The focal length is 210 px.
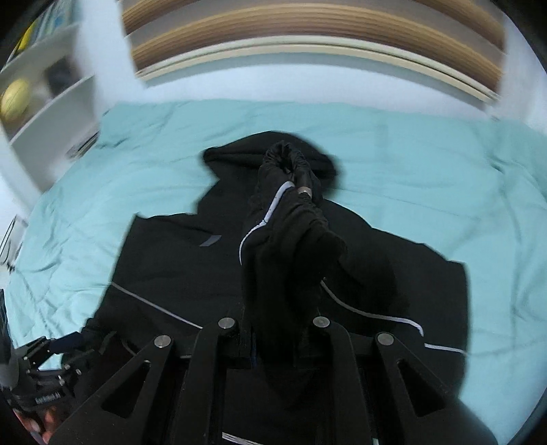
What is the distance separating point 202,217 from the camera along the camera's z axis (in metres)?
0.389

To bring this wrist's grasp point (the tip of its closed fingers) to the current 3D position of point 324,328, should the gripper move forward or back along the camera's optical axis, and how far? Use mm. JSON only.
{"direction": "back", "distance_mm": 54}

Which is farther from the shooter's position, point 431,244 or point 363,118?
point 363,118

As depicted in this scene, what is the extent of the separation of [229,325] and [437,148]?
0.635 m

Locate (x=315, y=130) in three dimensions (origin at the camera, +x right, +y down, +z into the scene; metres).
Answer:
(0.118, -0.280, 0.526)

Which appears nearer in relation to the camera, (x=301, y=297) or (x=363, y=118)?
(x=301, y=297)

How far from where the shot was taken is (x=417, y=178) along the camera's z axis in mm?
412

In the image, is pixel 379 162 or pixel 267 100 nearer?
pixel 379 162

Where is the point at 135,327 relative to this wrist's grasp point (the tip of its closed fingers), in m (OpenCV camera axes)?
(-0.210, 0.108, 0.122)

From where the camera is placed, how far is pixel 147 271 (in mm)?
321

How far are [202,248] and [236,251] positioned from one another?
59mm

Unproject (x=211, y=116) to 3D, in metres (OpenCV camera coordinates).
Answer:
(-0.208, -0.395, 0.622)

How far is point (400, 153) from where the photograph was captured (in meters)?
0.447

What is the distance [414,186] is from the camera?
40.9 cm

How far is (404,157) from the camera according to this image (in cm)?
44.0

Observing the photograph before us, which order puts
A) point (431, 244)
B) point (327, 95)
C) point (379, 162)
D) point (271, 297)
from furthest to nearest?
point (327, 95)
point (379, 162)
point (431, 244)
point (271, 297)

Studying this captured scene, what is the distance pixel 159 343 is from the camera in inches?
2.49

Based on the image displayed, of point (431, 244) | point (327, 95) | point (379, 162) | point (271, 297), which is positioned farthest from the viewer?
point (327, 95)

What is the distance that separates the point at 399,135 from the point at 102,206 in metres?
0.866

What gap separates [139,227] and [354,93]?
736 millimetres

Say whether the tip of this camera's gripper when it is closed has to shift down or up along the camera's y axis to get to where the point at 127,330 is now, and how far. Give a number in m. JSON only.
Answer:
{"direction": "down", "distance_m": 0.116}

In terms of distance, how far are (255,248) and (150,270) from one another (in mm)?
324

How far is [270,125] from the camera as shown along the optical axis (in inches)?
22.21

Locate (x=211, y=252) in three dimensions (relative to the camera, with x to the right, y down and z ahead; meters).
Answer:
(-0.101, 0.032, 0.336)

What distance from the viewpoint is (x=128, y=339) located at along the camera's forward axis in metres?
0.241

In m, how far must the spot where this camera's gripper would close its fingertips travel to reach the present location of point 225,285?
0.181

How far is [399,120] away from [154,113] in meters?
0.900
